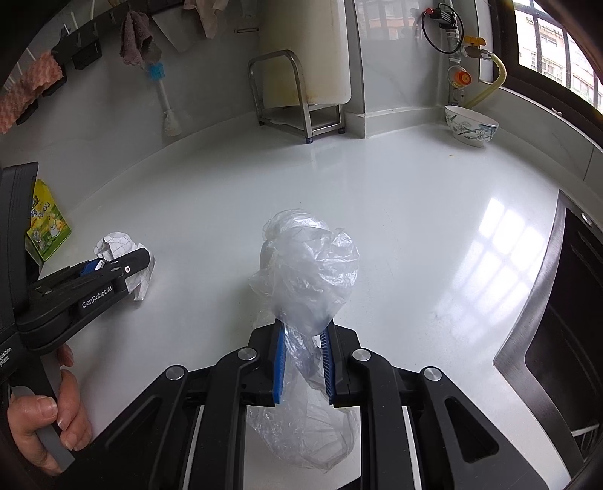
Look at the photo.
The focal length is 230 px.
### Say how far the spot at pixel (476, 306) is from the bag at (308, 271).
5.4 in.

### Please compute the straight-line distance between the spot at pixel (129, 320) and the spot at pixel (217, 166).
11.0 in.

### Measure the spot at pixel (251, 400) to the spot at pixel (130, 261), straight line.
6.0 in.

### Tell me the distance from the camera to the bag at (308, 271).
3.8 in.

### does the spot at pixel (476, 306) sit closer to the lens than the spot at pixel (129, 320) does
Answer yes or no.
Yes.

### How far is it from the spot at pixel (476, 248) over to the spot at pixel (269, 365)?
7.8 in.

